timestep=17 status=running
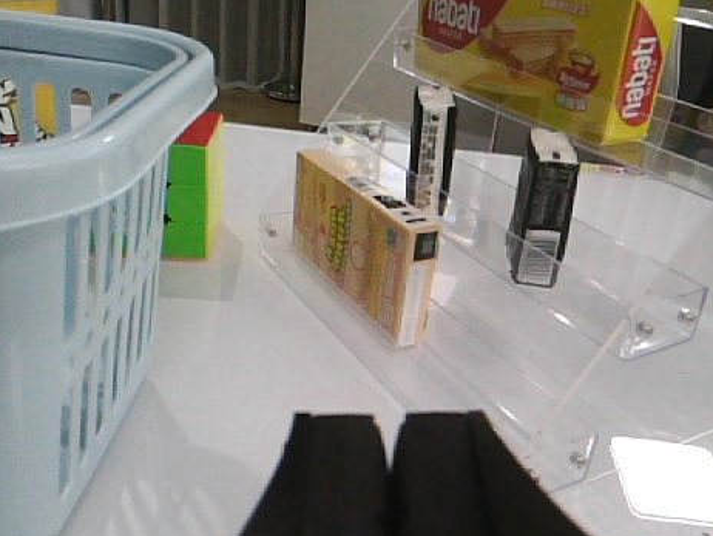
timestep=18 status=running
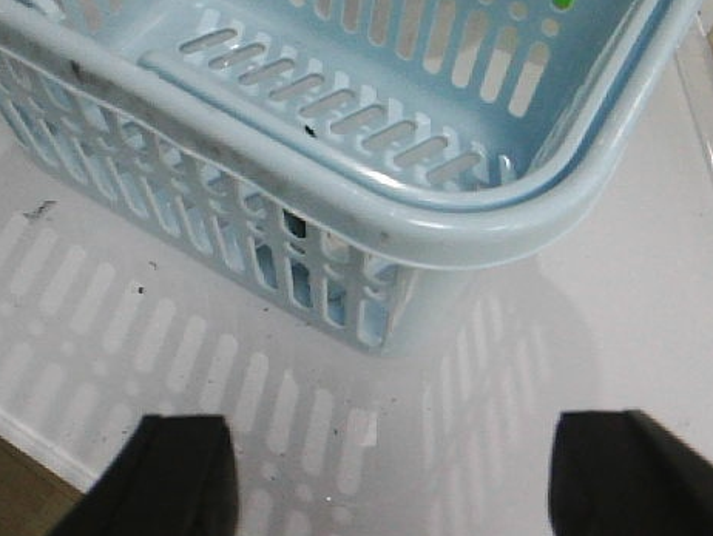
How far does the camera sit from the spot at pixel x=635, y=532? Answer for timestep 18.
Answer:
0.087 m.
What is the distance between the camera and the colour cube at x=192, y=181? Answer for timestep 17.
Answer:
0.540 m.
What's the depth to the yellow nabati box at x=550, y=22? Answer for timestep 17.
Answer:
0.441 m.
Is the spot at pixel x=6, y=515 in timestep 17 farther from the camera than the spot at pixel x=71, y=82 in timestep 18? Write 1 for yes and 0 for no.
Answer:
1
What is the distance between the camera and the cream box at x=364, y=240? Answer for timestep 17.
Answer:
0.486 m.
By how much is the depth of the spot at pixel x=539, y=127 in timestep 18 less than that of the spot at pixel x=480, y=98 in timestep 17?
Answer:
0.082 m.
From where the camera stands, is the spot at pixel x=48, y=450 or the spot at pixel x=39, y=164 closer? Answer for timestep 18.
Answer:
The spot at pixel x=48, y=450.
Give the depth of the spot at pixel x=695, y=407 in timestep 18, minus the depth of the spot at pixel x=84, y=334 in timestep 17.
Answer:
0.099 m.
